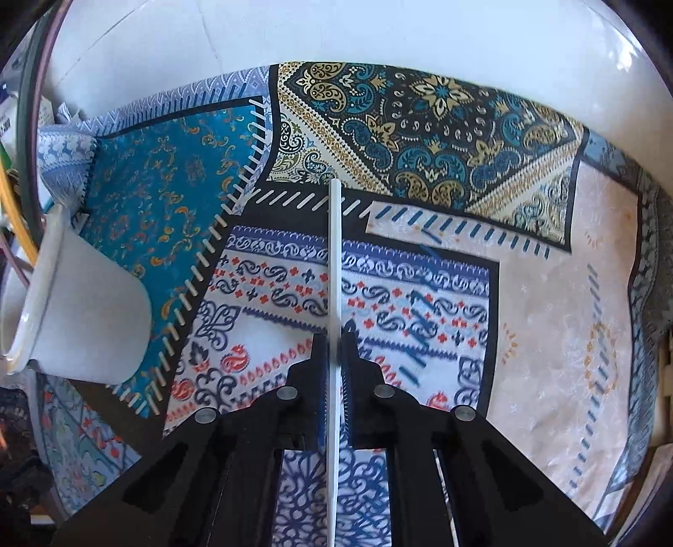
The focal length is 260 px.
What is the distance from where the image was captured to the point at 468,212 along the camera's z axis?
150 mm

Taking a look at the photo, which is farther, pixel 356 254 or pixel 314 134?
pixel 314 134

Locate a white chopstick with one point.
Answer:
(335, 252)

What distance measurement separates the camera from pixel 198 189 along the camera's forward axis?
0.598ft

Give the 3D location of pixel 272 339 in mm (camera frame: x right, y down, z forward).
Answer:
(-30, 32, 132)

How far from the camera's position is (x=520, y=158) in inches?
5.20

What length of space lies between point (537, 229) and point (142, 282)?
29.0 cm

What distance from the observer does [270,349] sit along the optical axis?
0.130 meters

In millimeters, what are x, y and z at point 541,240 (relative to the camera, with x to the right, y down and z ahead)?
(150, -27, 137)

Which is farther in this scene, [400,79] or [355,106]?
[355,106]

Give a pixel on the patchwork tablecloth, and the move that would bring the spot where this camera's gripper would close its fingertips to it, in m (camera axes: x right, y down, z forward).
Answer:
(547, 314), offset (0.135, -0.014, -0.012)

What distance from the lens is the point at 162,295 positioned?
0.488 feet

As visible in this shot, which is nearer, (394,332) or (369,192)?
(394,332)

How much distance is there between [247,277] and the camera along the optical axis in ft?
0.484

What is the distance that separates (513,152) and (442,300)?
121 millimetres

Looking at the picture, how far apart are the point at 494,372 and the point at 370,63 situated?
0.204 metres

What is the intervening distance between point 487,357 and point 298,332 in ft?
0.336

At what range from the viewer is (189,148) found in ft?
0.651

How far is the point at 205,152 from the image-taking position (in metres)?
0.195
